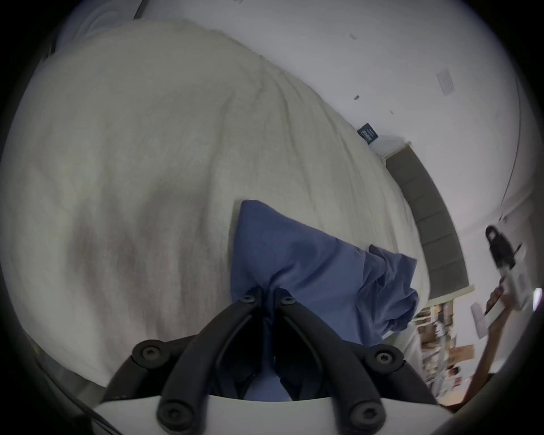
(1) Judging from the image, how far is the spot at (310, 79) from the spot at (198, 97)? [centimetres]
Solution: Roughly 97.7 centimetres.
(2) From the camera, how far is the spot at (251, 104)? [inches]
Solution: Roughly 8.4 inches.
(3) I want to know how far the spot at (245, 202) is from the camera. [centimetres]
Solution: Depth: 13.2 centimetres.
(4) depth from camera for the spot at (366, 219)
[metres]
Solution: 0.308 metres from the camera.
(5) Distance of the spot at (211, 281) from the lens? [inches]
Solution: About 4.0 inches.
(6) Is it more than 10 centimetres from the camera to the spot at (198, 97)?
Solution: yes
